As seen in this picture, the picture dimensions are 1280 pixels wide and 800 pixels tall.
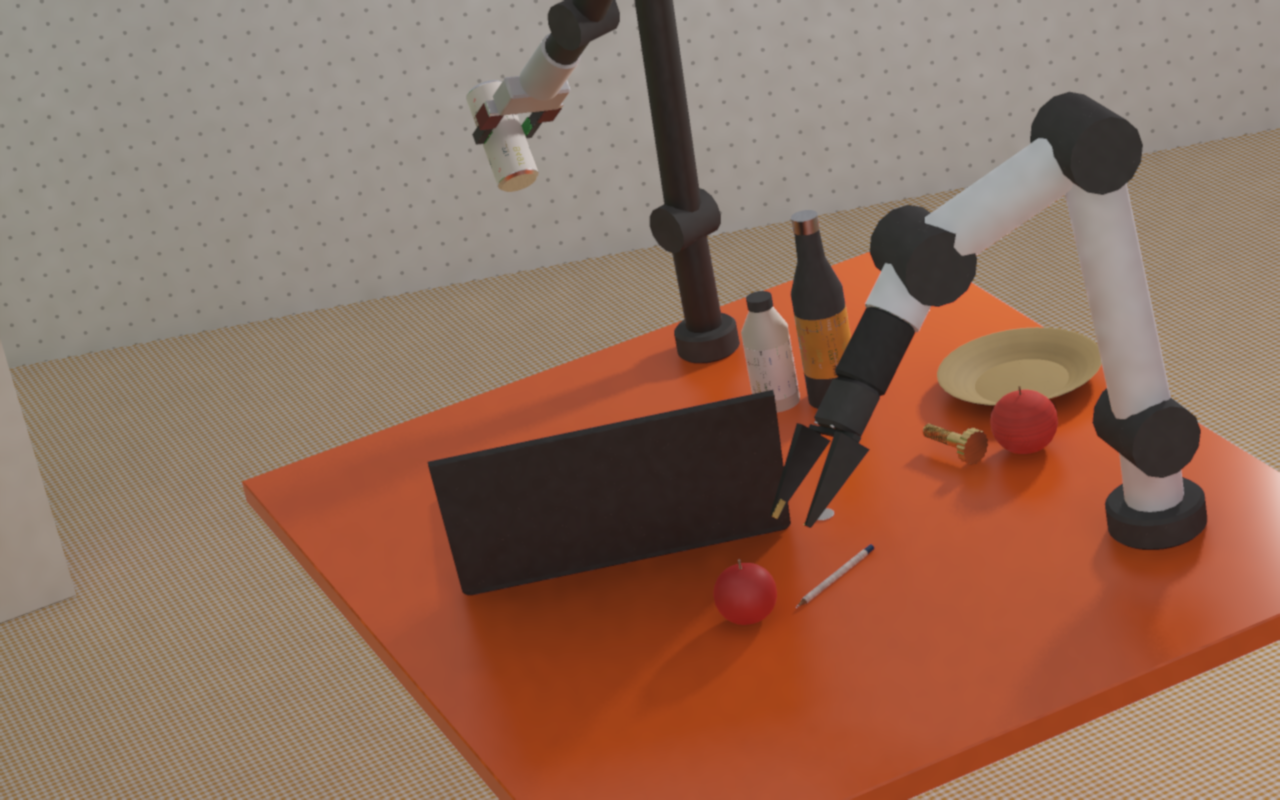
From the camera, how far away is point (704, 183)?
608.0 centimetres

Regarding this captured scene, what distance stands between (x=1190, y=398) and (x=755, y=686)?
89.00 inches

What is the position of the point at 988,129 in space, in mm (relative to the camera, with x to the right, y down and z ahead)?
(670, -520, 6070)

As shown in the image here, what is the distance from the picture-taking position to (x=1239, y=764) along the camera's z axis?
4271 mm

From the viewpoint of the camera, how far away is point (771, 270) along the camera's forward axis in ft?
19.481

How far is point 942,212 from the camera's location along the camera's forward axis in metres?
3.084

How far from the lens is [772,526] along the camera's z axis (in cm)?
336.9

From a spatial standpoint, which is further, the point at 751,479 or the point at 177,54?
the point at 177,54

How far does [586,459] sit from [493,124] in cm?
75.1

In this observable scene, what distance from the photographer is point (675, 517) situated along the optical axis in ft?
10.916

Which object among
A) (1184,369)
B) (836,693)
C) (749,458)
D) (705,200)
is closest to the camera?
(836,693)

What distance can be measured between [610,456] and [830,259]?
2752 millimetres

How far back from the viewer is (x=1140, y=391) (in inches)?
123.69

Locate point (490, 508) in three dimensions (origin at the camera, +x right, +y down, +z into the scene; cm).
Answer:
(-15.4, 11.2, 326.1)

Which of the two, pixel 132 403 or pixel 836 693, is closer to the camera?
pixel 836 693

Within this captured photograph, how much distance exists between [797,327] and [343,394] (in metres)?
2.325

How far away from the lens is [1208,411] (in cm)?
515.8
